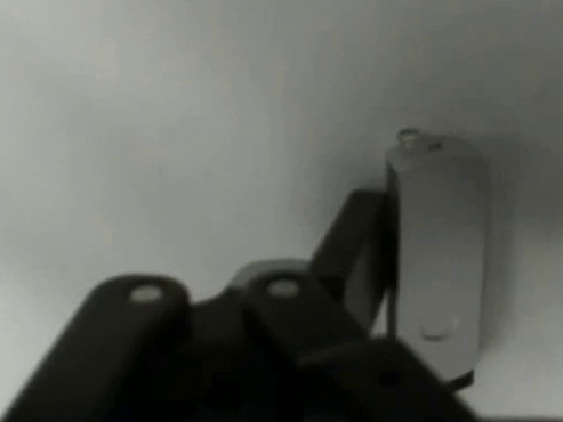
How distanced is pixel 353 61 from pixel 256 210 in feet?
0.11

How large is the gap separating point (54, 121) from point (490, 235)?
8.5 cm

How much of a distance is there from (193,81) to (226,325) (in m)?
0.05

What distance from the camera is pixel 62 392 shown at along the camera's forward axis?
0.10 metres

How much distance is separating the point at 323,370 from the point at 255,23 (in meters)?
0.06

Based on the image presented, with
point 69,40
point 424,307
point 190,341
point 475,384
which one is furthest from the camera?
point 475,384

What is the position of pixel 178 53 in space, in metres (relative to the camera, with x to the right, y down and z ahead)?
(-0.017, -0.026, 0.139)

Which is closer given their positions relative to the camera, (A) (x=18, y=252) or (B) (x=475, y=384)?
(A) (x=18, y=252)

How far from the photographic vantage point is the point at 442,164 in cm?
14.4

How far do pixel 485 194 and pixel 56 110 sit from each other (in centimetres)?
7.5

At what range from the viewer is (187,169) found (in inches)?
5.83

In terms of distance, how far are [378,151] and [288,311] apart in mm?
46

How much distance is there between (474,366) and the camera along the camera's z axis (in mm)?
168

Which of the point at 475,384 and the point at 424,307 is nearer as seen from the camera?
the point at 424,307

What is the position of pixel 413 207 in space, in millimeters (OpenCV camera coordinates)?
(23, -1, 146)

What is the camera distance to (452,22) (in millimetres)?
144

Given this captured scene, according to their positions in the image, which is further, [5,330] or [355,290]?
[5,330]

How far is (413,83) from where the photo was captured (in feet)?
0.49

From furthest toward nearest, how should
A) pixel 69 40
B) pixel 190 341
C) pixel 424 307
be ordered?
pixel 424 307, pixel 69 40, pixel 190 341

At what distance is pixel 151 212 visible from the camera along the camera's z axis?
0.15 meters

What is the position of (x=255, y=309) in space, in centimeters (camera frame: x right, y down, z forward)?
(-0.3, 1.3, 11.6)

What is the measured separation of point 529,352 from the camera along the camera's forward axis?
7.07 inches

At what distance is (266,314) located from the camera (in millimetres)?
116
